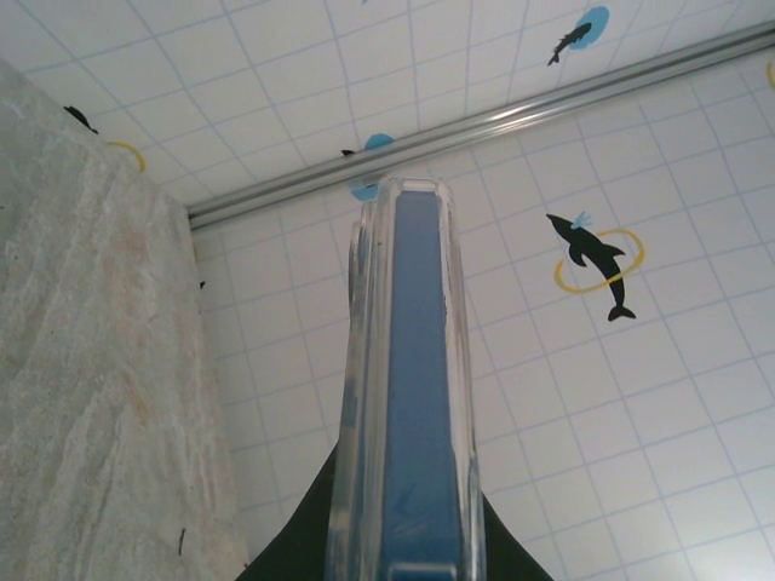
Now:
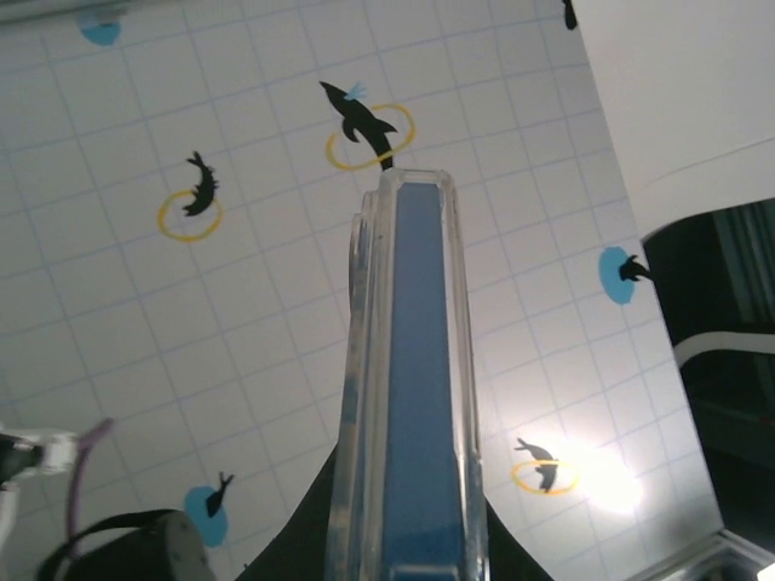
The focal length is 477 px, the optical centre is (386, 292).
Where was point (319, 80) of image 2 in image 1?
[545, 213]
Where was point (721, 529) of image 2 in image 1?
out of view
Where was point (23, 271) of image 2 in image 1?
[296, 384]
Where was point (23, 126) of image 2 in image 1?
[306, 267]
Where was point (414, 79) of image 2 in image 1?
[639, 204]
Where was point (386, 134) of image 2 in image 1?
[615, 258]
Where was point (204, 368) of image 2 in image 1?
hidden
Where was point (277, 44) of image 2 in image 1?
[507, 186]
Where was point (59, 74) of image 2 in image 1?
[335, 226]
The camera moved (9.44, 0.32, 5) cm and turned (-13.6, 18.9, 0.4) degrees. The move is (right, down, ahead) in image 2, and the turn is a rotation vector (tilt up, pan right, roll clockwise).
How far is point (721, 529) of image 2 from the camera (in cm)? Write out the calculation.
In image 1: out of view, so can't triangulate
Estimated depth ≈ 80.0 cm
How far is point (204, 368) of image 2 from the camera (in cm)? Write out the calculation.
In image 1: hidden, so can't triangulate
Estimated depth ≈ 61.9 cm
